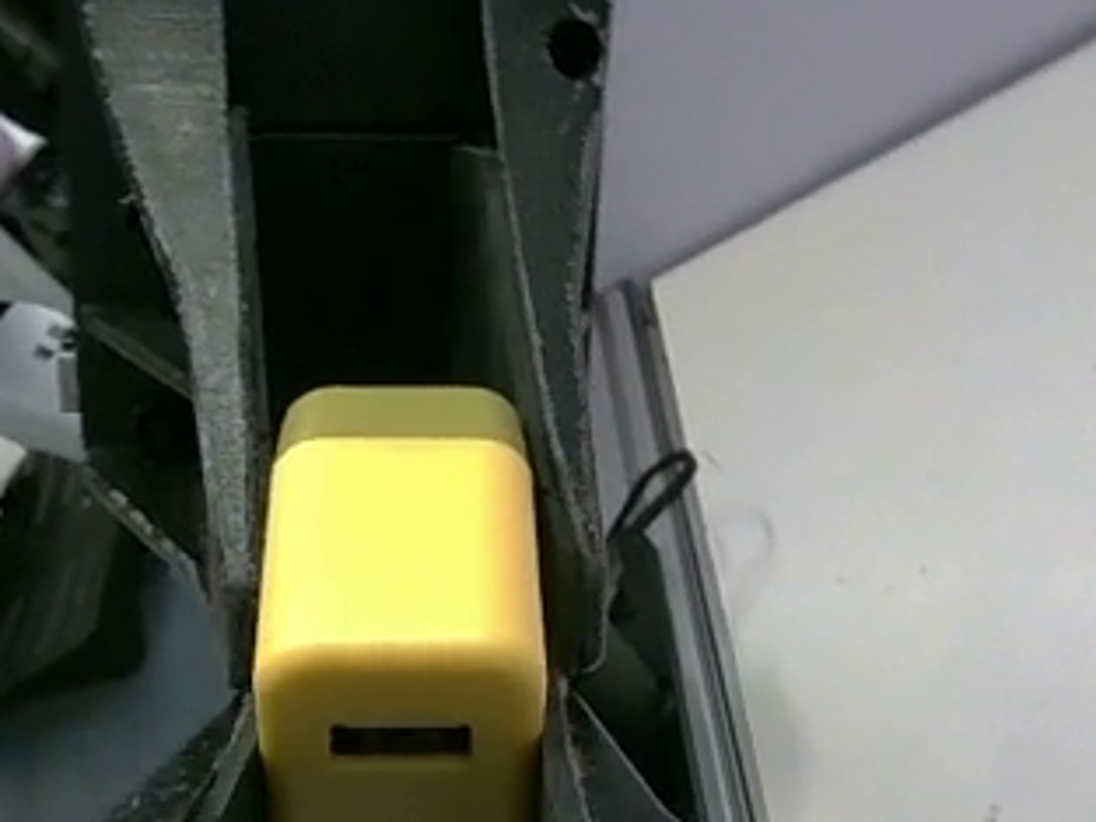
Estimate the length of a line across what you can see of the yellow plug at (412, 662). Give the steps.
Actual span: about 2.5 cm
Edges: (257, 662), (544, 662)
Span in pixels = 544 - 257 = 287 px
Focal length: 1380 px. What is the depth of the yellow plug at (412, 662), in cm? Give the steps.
Distance = focal length * actual span / span in pixels = 1380 * 2.5 / 287 = 12.0 cm
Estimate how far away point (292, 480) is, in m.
0.136
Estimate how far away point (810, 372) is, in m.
0.680
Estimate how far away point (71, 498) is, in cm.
99.2
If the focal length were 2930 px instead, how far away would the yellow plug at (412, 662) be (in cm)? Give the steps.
Distance = focal length * actual span / span in pixels = 2930 * 2.5 / 287 = 25.5 cm
